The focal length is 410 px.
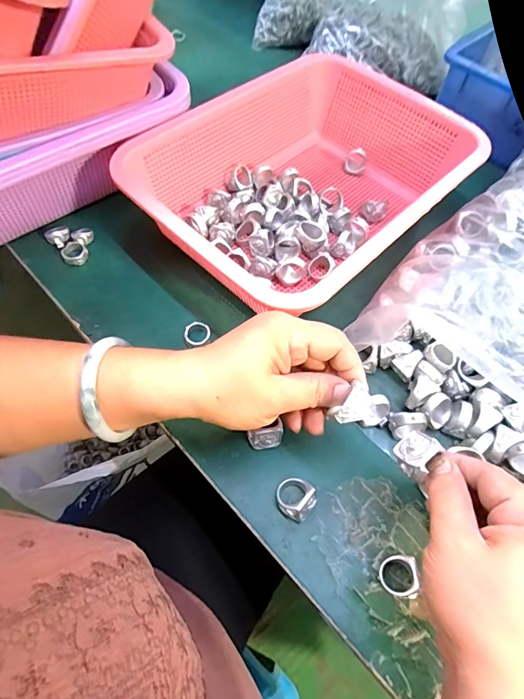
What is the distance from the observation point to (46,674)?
0.490ft

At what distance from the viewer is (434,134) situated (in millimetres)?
423

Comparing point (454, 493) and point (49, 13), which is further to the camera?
point (49, 13)

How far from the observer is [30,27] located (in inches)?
10.82

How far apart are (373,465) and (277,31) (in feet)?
2.047

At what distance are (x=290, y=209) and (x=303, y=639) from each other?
0.859 m

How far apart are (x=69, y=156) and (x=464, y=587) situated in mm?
397

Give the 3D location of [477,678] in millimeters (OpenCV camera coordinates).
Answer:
(90, 137, 171)

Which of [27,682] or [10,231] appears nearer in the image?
[27,682]

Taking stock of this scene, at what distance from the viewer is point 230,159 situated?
1.417 feet

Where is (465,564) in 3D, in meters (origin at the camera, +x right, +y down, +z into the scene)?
(0.093, 0.098, 0.188)

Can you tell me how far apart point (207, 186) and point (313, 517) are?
1.083 feet

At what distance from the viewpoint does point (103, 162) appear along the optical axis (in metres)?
0.379

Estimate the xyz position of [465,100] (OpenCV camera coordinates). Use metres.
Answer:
(0.239, -0.293, 0.486)

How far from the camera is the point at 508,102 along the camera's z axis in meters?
0.455

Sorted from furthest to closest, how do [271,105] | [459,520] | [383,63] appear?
[383,63], [271,105], [459,520]

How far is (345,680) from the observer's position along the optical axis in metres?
0.847

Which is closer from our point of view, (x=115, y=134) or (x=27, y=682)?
(x=27, y=682)

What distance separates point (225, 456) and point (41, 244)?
0.272 metres

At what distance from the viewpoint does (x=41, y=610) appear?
0.162 meters

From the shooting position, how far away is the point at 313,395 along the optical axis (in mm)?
248

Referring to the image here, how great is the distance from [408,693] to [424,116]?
484 millimetres

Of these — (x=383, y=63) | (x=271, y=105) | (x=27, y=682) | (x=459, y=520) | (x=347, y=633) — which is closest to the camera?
(x=27, y=682)
